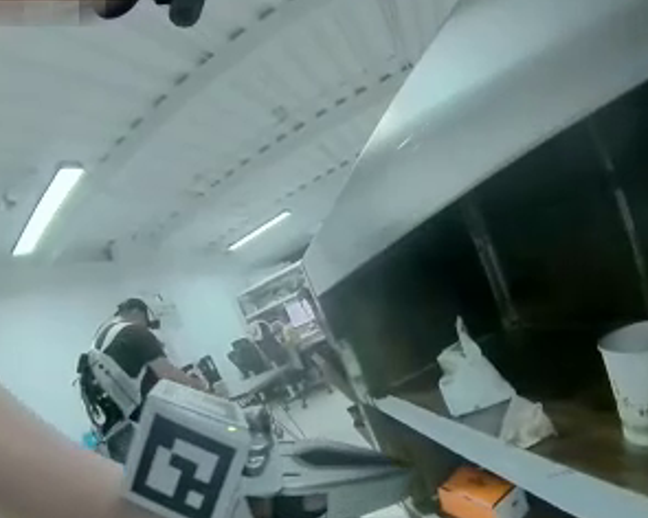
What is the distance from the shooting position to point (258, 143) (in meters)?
3.111

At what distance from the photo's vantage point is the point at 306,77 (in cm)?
250.0

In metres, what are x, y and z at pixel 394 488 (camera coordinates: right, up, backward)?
(0.048, -0.156, -0.187)

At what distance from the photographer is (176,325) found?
3.574 metres

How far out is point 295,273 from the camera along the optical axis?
4.047m

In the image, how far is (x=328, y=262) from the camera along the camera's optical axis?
1.614 ft

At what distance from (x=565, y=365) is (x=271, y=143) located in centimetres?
319.2

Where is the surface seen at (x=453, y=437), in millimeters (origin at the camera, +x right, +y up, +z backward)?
(148, -198, -318)

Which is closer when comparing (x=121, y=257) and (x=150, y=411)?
(x=150, y=411)

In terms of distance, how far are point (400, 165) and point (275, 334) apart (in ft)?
11.717

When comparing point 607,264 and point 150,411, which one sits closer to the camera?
point 150,411

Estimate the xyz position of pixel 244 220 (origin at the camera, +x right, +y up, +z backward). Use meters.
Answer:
(-0.936, 0.473, -4.019)

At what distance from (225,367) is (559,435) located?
3.862 m

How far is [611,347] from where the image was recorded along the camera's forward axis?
20.5cm

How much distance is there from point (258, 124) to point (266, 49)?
34.85 inches

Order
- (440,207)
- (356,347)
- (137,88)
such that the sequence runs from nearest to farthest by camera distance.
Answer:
(440,207)
(356,347)
(137,88)

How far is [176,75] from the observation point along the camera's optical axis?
2029mm

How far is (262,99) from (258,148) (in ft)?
2.167

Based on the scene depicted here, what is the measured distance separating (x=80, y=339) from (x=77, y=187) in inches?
57.48

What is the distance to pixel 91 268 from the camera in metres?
3.307

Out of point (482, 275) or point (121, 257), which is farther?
point (121, 257)

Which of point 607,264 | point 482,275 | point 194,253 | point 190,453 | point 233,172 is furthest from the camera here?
point 194,253

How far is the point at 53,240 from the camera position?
270.8cm
